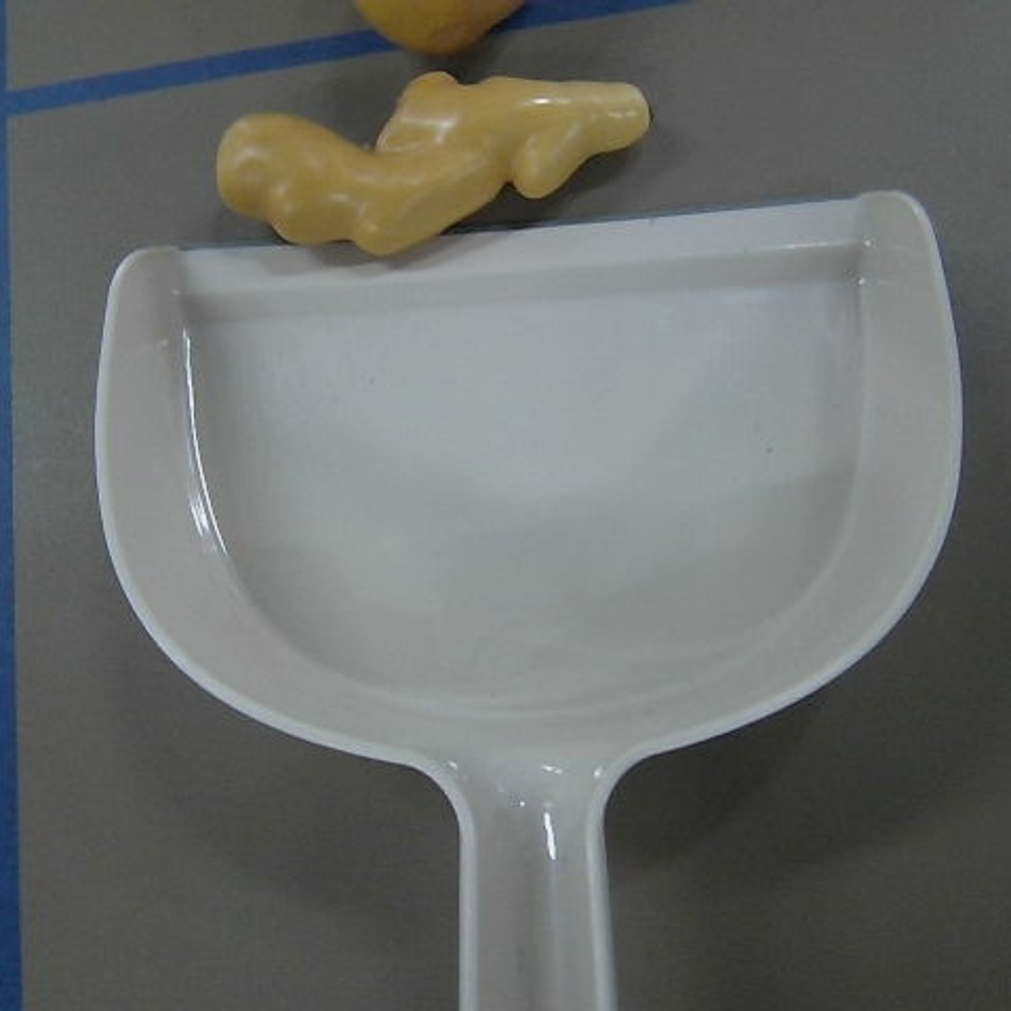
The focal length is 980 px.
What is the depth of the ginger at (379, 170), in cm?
30.5
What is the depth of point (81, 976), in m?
0.270
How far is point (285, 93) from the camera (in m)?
0.332
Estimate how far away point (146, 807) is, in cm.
27.9
